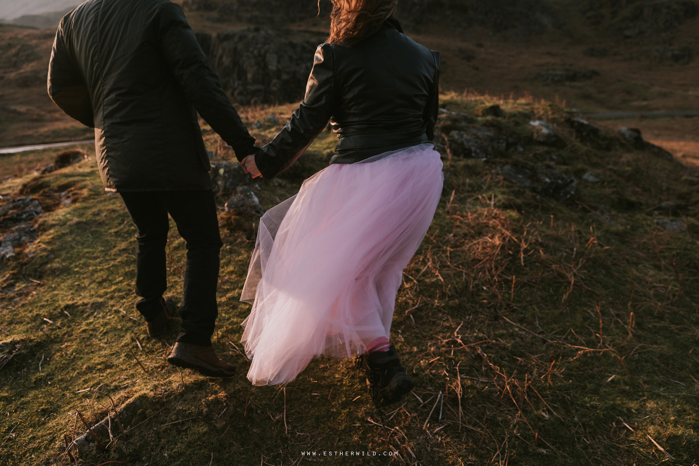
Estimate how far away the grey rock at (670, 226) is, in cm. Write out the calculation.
Endpoints: (655, 224), (685, 225)
True span: about 34.6 cm
Apparent span = sqrt((685 - 655)^2 + (225 - 224)^2) = 30 px
Focal length: about 370 px
Distance = focal length * true span / apparent span = 370 * 34.6 / 30 = 426.7 cm
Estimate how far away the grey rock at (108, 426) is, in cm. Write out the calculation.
Endpoints: (74, 446), (151, 398)
True span: about 45.3 cm
Apparent span = sqrt((151 - 74)^2 + (446 - 398)^2) = 91 px
Distance = focal length * true span / apparent span = 370 * 45.3 / 91 = 184.2 cm
